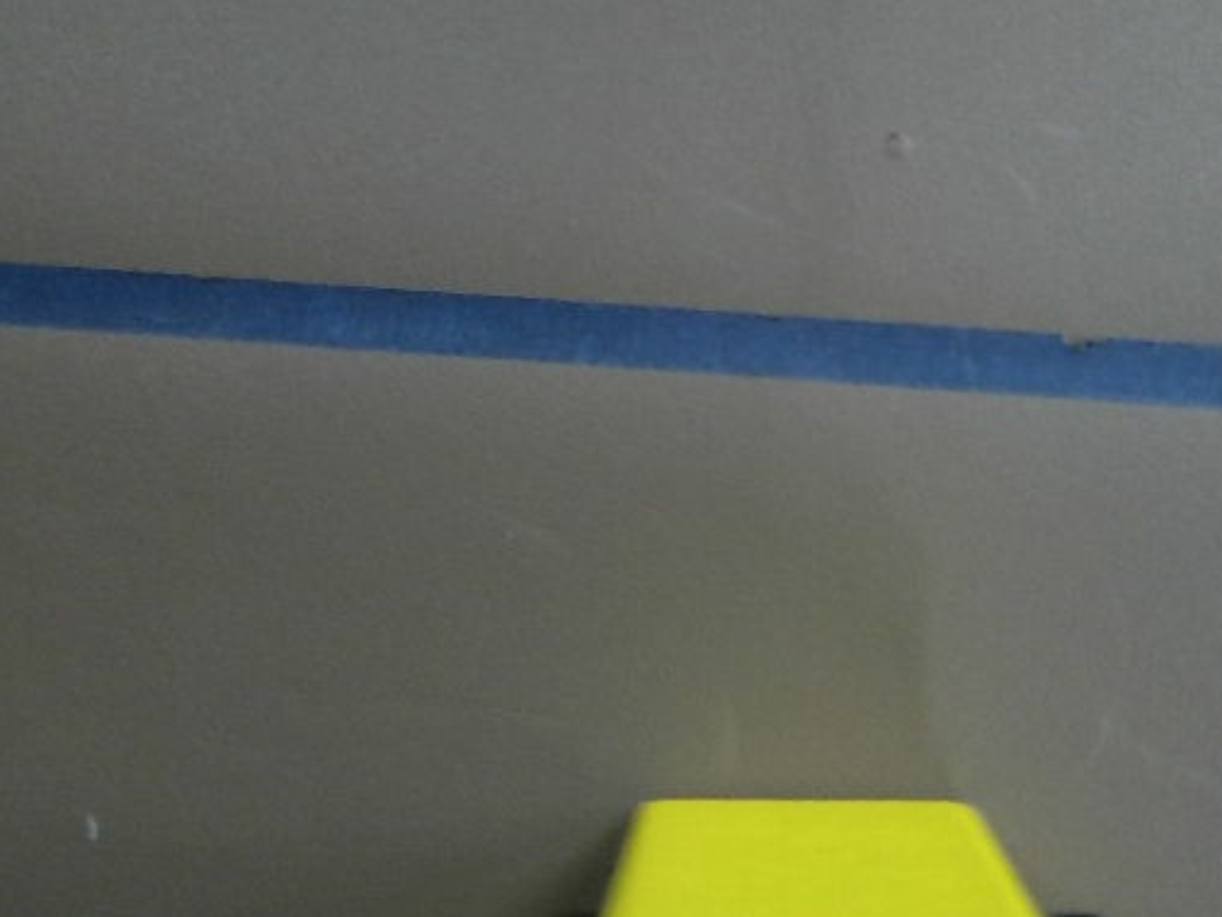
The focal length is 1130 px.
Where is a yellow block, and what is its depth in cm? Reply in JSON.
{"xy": [709, 867], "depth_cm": 14.4}
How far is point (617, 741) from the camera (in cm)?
17.2
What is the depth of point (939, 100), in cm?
17.7
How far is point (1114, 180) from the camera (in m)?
0.175
